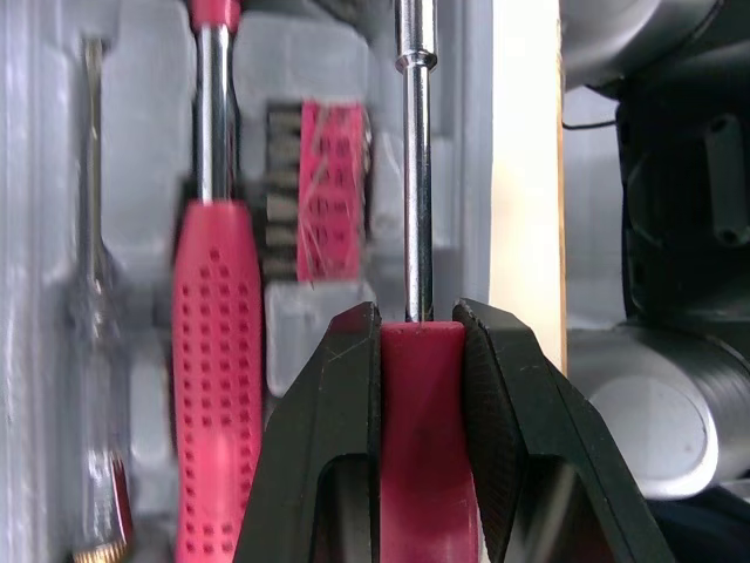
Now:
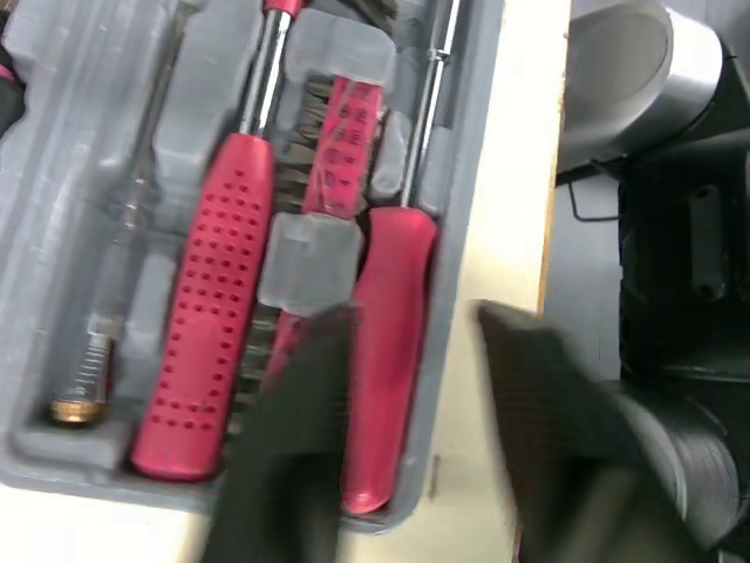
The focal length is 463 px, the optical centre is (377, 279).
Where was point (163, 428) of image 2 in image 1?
[200, 556]
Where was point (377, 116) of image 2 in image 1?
[363, 145]
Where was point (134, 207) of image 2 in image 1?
[99, 319]
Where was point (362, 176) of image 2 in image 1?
[359, 223]
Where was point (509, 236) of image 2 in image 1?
[527, 242]
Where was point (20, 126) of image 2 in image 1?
out of view
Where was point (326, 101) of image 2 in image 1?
[297, 137]
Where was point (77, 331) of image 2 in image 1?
[77, 475]
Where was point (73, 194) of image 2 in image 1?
[23, 328]
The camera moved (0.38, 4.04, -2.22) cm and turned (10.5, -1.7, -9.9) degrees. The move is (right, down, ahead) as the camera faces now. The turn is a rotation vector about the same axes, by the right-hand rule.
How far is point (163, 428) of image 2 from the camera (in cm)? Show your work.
In image 1: (200, 556)
Lens distortion: small
Without the rotation = (200, 556) rotated by (-10.5, 1.7, 9.9) degrees = (135, 641)
Disparity in y = 641 - 428 = 213 px
Pixels from centre = 641 - 279 = 362 px
Depth = (focal length · move down - pixels from centre · move ahead) / disparity = (463 · 4.04 - 362 · (-2.22)) / 213 = (1870.52 - (-803.64)) / 213 = 2674.16 / 213 = 12.6 cm
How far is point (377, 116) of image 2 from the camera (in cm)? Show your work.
In image 1: (363, 145)
Lens distortion: small
Without the rotation = (363, 145) rotated by (-10.5, 1.7, 9.9) degrees = (392, 234)
Disparity in y = 234 - 116 = 118 px
Pixels from centre = 234 - 279 = -45 px
Depth = (focal length · move down - pixels from centre · move ahead) / disparity = (463 · 4.04 - (-45) · (-2.22)) / 118 = (1870.52 - 99.9) / 118 = 1770.62 / 118 = 15.0 cm
